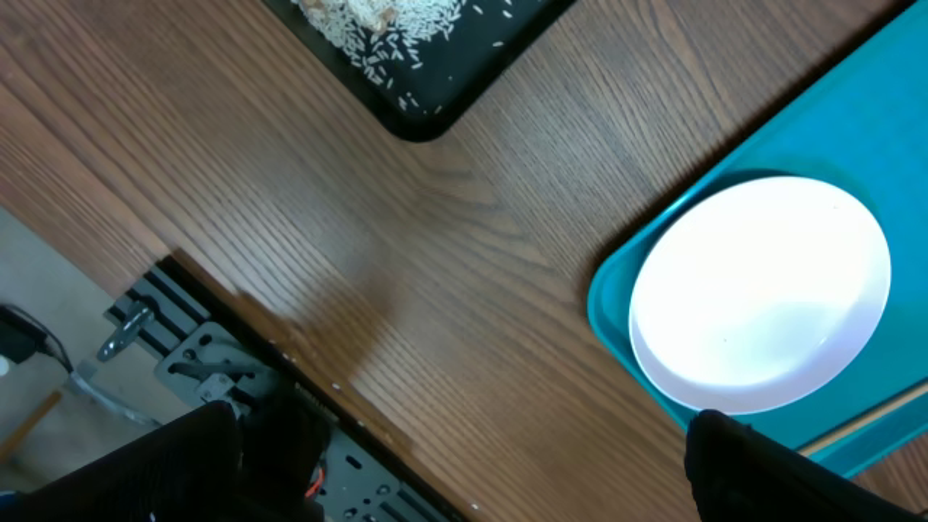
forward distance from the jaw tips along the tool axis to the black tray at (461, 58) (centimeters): 25.2
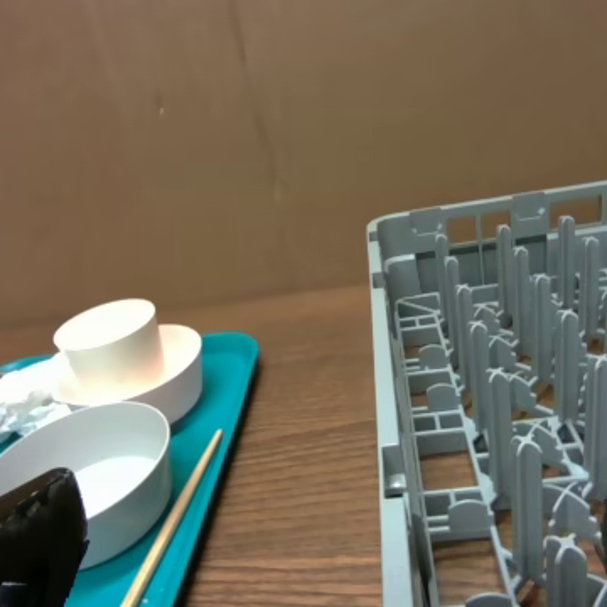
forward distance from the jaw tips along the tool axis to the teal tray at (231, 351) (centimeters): 38.4
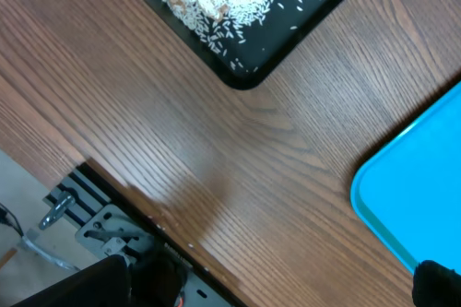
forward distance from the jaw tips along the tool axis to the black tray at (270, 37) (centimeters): 25.2
